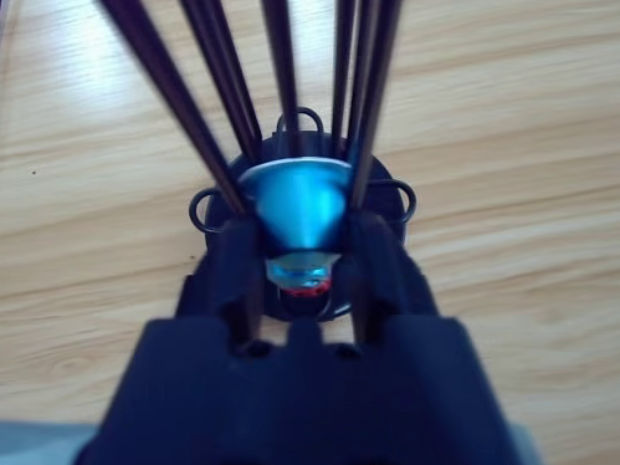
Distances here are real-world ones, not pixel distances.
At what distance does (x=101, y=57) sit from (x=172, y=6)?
6.2 centimetres

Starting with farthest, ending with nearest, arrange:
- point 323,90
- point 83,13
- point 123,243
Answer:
point 83,13, point 323,90, point 123,243

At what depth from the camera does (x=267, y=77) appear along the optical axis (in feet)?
0.79

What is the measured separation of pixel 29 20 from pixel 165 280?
230 mm

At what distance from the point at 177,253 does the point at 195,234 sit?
0.048 ft

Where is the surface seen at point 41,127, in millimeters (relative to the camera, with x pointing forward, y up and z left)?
(236, 69, 175)

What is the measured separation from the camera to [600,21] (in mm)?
239

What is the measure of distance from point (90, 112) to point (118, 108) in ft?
0.06

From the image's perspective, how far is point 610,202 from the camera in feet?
0.68

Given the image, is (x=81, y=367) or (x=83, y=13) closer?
(x=81, y=367)

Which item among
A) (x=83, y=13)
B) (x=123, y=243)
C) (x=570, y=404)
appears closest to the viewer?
(x=570, y=404)

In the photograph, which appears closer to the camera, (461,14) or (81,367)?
(81,367)

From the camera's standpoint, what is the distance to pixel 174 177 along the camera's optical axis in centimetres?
22.2

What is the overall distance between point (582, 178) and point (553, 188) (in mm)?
18

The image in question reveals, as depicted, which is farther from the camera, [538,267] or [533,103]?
[533,103]

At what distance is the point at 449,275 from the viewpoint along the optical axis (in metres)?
0.20

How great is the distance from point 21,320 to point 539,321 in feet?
0.91

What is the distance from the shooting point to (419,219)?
20.9cm

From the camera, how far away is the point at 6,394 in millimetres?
189

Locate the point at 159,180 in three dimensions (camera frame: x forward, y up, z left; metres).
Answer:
(0.222, 0.031, 0.091)

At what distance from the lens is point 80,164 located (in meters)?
0.23

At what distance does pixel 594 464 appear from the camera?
0.563 ft

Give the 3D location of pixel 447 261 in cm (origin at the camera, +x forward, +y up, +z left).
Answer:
(20.2, -1.6, -7.5)
